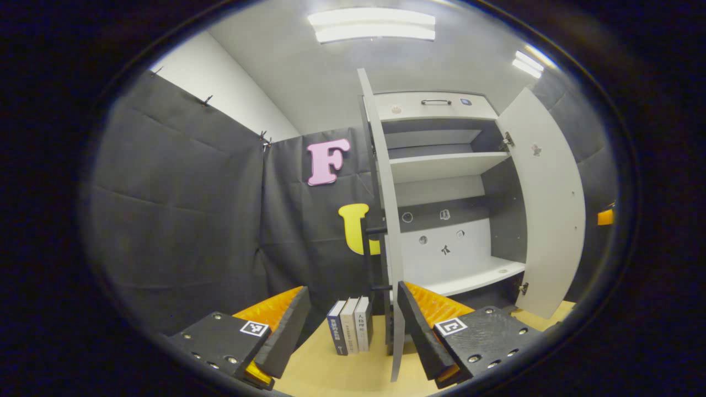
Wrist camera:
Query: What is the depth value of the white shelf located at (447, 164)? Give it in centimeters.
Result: 50.9
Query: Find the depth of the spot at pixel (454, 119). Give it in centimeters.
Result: 46.7
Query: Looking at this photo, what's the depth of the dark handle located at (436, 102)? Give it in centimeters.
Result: 47.9
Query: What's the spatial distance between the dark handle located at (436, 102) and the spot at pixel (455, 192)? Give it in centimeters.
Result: 45.8
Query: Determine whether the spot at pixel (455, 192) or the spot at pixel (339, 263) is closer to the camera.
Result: spot at pixel (455, 192)
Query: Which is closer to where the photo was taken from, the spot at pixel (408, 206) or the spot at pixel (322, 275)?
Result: spot at pixel (408, 206)
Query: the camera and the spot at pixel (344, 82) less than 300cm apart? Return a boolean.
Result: True
